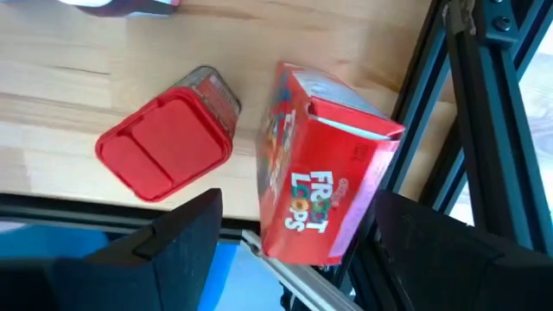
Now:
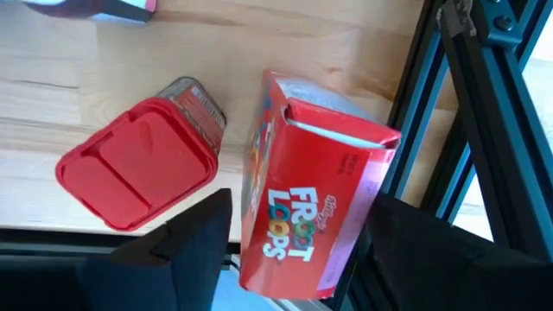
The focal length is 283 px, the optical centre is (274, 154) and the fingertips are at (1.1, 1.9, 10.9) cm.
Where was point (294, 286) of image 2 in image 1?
[309, 253]
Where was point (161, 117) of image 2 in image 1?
[184, 104]
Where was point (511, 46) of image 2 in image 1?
[507, 46]
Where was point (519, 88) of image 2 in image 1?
[511, 89]
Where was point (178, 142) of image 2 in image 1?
[199, 127]
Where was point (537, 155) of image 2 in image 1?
[520, 154]
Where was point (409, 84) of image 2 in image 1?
[413, 78]
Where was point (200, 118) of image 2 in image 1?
[217, 105]
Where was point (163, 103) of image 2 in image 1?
[187, 92]
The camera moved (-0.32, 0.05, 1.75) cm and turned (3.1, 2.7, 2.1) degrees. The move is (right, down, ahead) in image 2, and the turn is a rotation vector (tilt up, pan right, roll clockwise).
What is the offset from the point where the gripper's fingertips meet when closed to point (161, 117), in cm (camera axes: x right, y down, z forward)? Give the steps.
Same point in image 1: (184, 104)
Lens distortion: small
With the camera's turn undone = (184, 104) rotated by (-3.1, -2.7, -2.1) degrees = (168, 123)
Disparity in x = 168 - 161 = 7 px, too small to triangulate
Estimated depth: about 11.6 cm
Right of the camera = (x - centre x) * depth / focal length = (161 - 274) * 11.6 / 283 = -4.6 cm
Down from the camera = (y - centre y) * depth / focal length = (117 - 154) * 11.6 / 283 = -1.5 cm
From the fingertips = (right, down, depth) - fingertips = (-4.6, -1.5, 11.6) - (1.1, 1.9, 10.9) = (-5.7, -3.4, 0.7) cm
Is that point where the fingertips would close? no
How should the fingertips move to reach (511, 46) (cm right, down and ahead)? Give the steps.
Same point in image 1: (507, 46)
Lens distortion: small
With the camera's turn undone = (507, 46) rotated by (-3.1, -2.7, -2.1) degrees = (478, 59)
Disparity in x = 478 - 511 = -33 px
Pixels from centre = 478 - 274 = 204 px
Depth = (focal length * move right - pixels from centre * move ahead) / disparity = (283 * (-0.32) - 204 * 1.75) / (-33) = (-90.56 - 357) / (-33) = -447.56 / (-33) = 13.6 cm
Right of the camera: about 11.5 cm
Down from the camera: about -5.3 cm
From the fingertips = (right, down, depth) - fingertips = (11.5, -5.3, 13.6) - (1.1, 1.9, 10.9) = (10.4, -7.2, 2.7) cm
Is that point where the fingertips would close? no
